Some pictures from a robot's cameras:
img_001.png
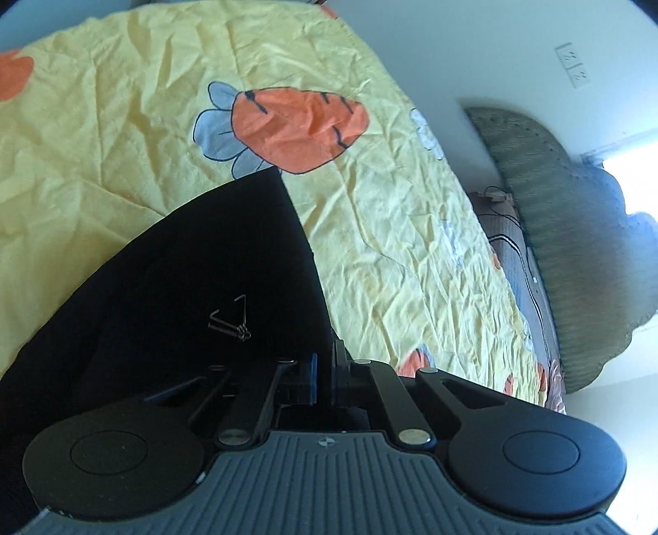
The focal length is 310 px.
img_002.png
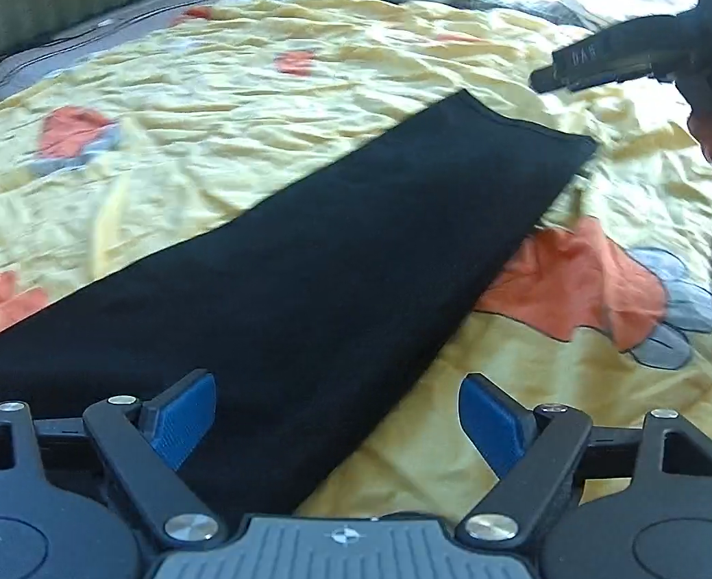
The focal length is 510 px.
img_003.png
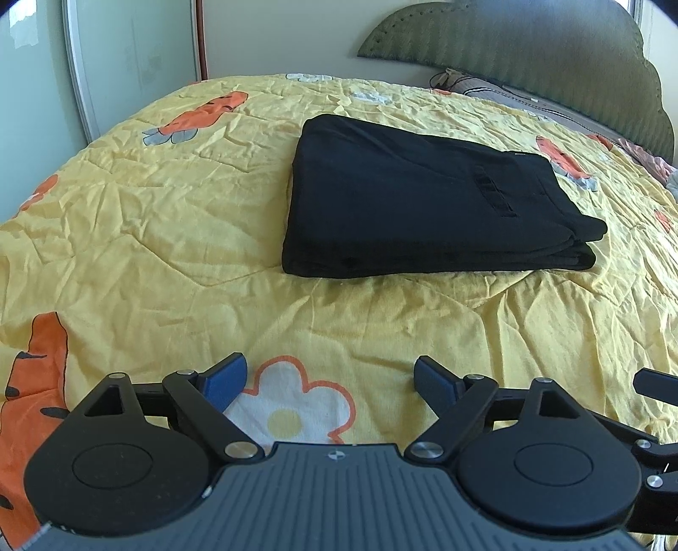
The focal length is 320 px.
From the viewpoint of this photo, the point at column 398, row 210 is 20.7 centimeters away.
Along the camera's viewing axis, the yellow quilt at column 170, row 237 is 21.4 centimeters out.
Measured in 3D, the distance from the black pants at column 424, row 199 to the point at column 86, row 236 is 28.4 centimeters.
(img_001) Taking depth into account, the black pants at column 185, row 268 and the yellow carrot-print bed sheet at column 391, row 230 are 22.5 centimeters apart.
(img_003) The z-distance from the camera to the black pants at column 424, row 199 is 22.2 centimeters.
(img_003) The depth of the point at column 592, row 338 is 17.4 centimeters.
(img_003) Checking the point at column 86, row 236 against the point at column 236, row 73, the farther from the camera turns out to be the point at column 236, row 73.
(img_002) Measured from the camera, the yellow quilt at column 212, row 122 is 42.7 centimeters away.
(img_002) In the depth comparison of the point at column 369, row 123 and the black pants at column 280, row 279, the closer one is the black pants at column 280, row 279.
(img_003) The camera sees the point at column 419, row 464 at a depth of 5.8 centimeters.
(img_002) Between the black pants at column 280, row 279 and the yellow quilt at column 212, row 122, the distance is 23.7 centimeters.
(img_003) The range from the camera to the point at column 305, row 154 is 25.6 centimeters.
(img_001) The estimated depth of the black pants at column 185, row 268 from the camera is 15.0 centimeters.
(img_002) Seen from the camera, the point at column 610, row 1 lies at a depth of 71.9 centimeters.
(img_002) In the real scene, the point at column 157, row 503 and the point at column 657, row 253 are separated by 28.4 centimeters, point to point.
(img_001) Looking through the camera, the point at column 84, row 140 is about 12.2 centimeters away.
